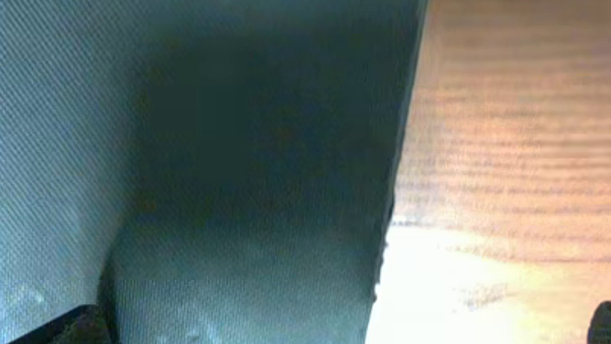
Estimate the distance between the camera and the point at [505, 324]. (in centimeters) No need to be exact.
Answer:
approximately 19 centimetres
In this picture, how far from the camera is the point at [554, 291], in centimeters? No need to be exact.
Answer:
approximately 19 centimetres
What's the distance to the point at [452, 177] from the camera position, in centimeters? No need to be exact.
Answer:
approximately 18 centimetres
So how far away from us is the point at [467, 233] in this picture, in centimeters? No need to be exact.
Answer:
approximately 19 centimetres
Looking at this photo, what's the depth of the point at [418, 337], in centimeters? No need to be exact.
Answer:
approximately 20 centimetres
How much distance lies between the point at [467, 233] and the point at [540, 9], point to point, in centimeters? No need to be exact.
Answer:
approximately 9 centimetres
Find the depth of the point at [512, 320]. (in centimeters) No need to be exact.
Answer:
approximately 19 centimetres
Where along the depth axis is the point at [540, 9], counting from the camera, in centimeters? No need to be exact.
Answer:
approximately 17 centimetres
